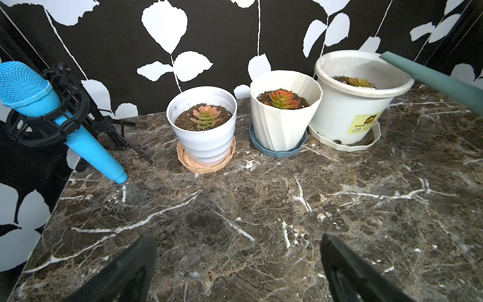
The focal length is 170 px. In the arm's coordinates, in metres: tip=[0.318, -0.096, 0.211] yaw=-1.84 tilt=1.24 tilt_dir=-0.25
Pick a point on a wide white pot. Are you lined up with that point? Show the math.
Wide white pot: at (351, 108)
Where the gripper would land, going straight down: (244, 290)
Offset right in the picture ~ 0.211 m
Offset up in the picture ~ 0.240 m
Picture right, in the arm's axes = (cos(yaw), sin(yaw)) = (cos(-1.84), sin(-1.84)) = (-0.266, -0.964)
Picture up, in the arm's axes = (-sin(yaw), cos(yaw)) = (0.964, -0.266)
Move = offset right * picture right + offset up * picture up = 0.211 * (-0.266, -0.964) + 0.240 * (0.964, -0.266) = (0.175, -0.267) m
Target = tip + move = (0.318, -0.096) + (0.175, -0.267) = (0.493, -0.363) m
Length of the move = sqrt(0.175**2 + (-0.267)**2) = 0.319 m
Lined up (within 0.02 m)? 0.319 >= 0.02, so no
